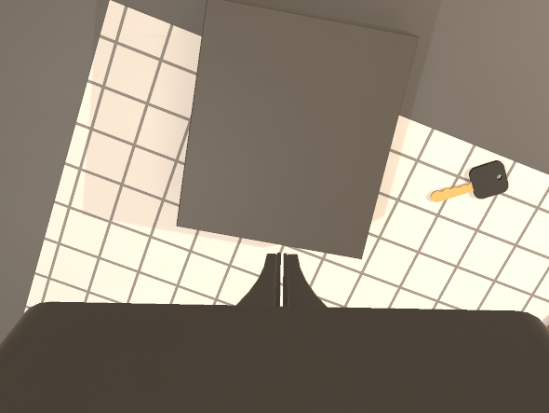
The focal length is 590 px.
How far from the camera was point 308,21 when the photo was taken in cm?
36.4

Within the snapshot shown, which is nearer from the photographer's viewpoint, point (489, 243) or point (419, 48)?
point (419, 48)

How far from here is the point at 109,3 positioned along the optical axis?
414 millimetres

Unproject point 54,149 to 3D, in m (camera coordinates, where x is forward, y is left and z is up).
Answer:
(0.454, 0.170, 0.044)

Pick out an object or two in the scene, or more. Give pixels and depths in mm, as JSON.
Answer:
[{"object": "key", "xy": [478, 183], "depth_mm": 450}, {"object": "box", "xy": [291, 125], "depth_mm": 388}]

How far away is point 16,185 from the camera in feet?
1.525

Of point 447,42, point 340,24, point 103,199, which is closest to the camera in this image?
point 340,24

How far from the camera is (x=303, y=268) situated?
1.584 ft

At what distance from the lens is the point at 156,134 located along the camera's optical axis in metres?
0.446

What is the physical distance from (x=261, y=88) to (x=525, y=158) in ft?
0.697

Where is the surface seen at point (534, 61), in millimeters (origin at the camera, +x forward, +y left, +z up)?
(421, -186, 104)

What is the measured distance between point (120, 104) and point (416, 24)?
0.732ft

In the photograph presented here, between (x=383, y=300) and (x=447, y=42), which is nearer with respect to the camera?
(x=447, y=42)

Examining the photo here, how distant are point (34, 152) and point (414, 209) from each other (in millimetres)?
299

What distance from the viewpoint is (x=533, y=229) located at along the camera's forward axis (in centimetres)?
46.5

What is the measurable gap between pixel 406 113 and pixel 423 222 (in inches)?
3.50

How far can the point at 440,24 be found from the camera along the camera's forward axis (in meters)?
0.414

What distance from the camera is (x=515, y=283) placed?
0.482 metres
